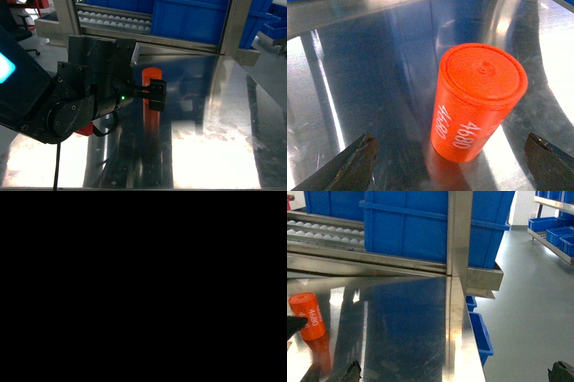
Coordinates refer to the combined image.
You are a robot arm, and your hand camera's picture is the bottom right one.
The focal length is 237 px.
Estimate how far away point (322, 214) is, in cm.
119.0
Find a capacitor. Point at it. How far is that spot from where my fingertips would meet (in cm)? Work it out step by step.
Where the fingertips would meet: at (453, 368), depth ≈ 10.1 cm
Capacitor: at (313, 327), depth ≈ 45.0 cm
Ahead = object depth − fingertip depth = 45.0 − 10.1 = 34.9 cm
Right of the fingertips ≈ -23.7 cm
Down from the fingertips ≈ 0.0 cm
Distance = √(ahead² + right² + down²) = √(34.9² + (-23.7)² + 0.0²) = 42.2 cm
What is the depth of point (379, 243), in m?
0.81
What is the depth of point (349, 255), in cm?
77.7
